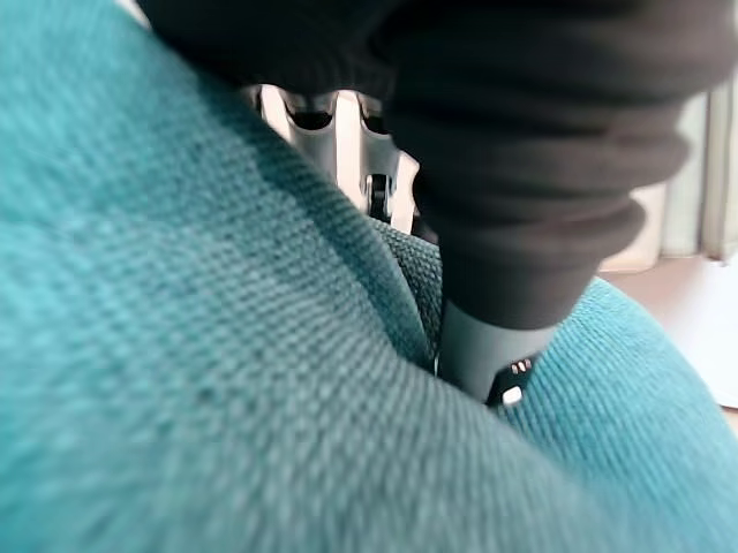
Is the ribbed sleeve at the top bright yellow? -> No, it's dark, nearly black.
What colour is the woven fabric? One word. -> Teal
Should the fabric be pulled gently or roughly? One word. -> Gently
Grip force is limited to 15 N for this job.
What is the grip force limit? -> The grip force limit is 15 N.
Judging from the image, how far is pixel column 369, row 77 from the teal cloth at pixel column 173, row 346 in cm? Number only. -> 5.9
